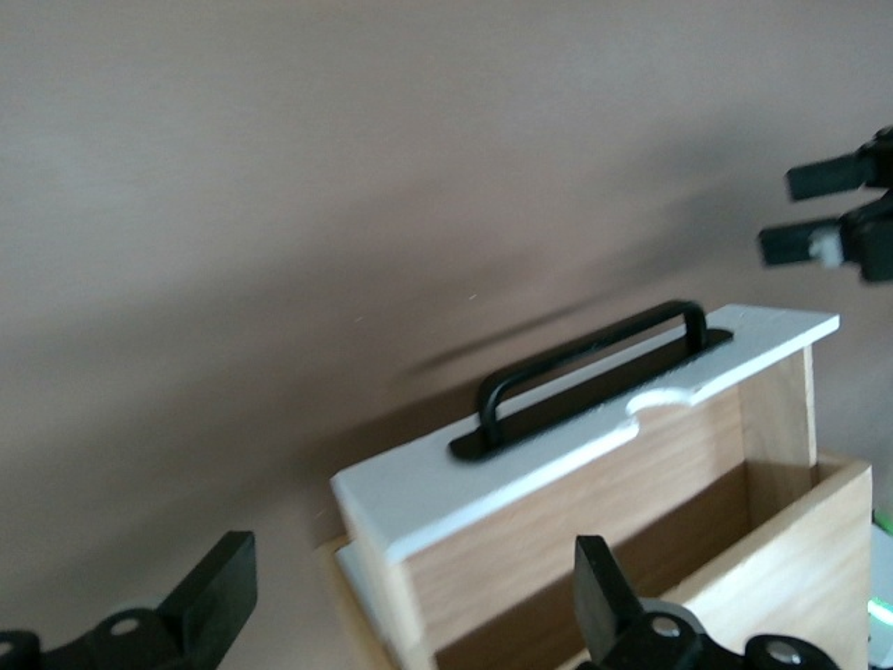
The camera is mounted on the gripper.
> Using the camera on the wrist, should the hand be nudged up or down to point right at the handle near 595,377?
up
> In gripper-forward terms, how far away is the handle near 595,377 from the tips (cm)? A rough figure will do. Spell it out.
seventeen centimetres
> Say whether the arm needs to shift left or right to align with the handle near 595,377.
right
